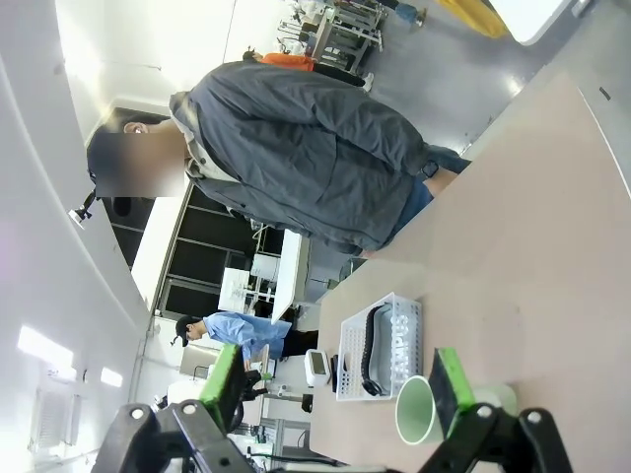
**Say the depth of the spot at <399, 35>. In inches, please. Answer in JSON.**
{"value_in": 132.1}

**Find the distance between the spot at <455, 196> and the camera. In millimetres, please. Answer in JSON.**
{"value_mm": 677}

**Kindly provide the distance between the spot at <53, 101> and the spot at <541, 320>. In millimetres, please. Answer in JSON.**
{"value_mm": 2606}

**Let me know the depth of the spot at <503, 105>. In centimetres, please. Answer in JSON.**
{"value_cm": 166.7}

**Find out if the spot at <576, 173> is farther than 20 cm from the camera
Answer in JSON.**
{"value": true}

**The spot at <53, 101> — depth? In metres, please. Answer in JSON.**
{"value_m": 1.732}

